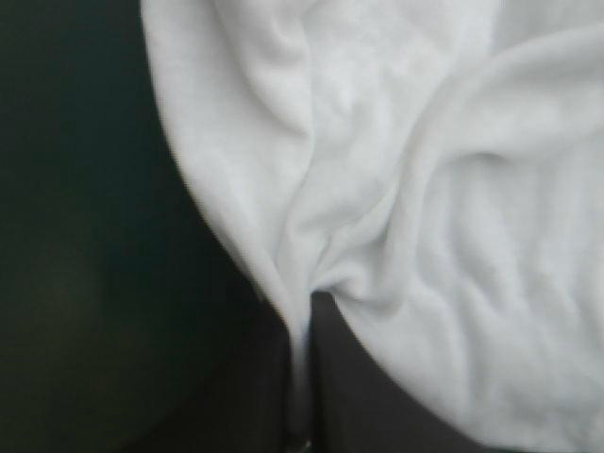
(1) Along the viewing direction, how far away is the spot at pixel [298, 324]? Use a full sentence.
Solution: The spot at pixel [298, 324] lies at roughly 10.3 cm from the camera.
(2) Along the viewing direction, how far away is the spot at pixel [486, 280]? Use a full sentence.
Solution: The spot at pixel [486, 280] lies at roughly 13.8 cm from the camera.
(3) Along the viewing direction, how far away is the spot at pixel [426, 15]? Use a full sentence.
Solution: The spot at pixel [426, 15] lies at roughly 12.6 cm from the camera.
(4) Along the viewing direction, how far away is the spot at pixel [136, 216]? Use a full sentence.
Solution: The spot at pixel [136, 216] lies at roughly 12.9 cm from the camera.
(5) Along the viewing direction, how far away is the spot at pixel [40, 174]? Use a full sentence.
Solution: The spot at pixel [40, 174] lies at roughly 12.5 cm from the camera.
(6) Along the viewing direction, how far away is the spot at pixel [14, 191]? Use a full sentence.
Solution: The spot at pixel [14, 191] lies at roughly 12.6 cm from the camera.
